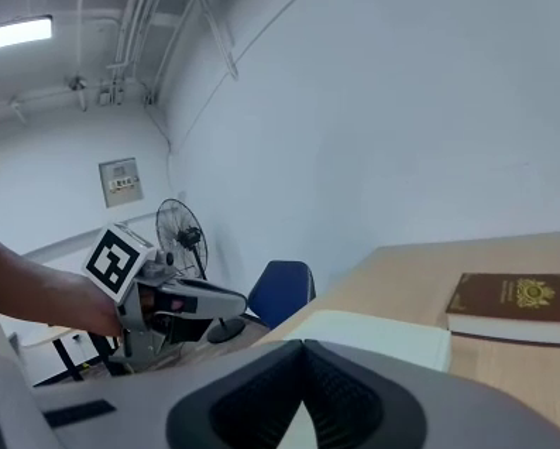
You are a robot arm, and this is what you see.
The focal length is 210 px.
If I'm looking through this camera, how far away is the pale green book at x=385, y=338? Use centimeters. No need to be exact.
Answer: ~26 cm.
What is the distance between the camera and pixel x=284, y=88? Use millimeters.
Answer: ~1073 mm.
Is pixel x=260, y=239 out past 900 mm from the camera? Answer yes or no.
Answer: Yes.
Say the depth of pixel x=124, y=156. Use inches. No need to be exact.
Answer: ~92 in.
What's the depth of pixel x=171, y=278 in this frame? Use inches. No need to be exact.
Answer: ~10 in.
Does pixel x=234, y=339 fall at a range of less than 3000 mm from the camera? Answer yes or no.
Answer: Yes.
